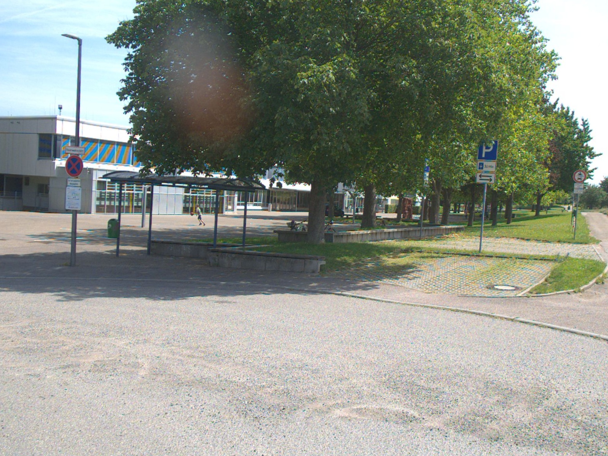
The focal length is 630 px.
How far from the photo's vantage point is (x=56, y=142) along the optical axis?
185ft

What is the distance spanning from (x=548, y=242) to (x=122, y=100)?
18857mm

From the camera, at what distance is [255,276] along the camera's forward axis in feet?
50.6

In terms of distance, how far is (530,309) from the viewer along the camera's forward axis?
35.1ft

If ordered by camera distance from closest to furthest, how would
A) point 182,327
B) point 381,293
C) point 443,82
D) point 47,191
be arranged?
point 182,327
point 381,293
point 443,82
point 47,191

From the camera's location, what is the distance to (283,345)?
793cm

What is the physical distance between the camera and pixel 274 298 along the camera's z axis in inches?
489

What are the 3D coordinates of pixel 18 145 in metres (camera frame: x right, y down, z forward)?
(-26.30, -7.32, 58.67)

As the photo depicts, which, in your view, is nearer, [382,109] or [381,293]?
[381,293]

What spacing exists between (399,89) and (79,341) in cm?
887

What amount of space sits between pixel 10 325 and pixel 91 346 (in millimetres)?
2270

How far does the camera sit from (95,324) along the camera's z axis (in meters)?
9.48

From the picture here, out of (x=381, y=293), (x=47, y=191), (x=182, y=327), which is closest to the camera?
(x=182, y=327)

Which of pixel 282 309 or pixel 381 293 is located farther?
pixel 381 293

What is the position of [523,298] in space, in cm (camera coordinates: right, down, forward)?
(429, 131, 1226)

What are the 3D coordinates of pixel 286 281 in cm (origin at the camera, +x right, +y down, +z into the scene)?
(-41, 118, 1468)

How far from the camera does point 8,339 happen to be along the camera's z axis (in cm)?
826

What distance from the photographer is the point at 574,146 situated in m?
63.7

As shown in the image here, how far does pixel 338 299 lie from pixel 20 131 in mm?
54473

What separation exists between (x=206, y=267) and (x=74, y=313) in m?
7.19

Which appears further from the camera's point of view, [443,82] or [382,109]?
[382,109]

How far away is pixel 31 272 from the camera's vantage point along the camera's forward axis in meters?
16.7

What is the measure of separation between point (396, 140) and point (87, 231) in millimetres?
19391
